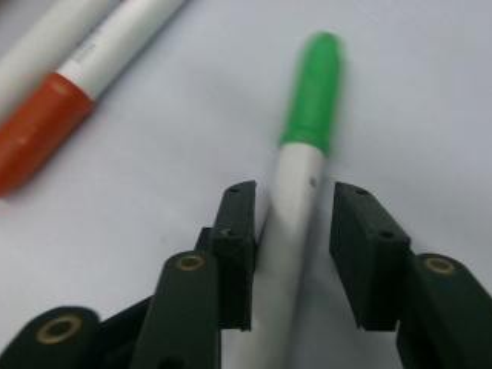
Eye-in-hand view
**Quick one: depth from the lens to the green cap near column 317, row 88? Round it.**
Close to 0.12 metres.

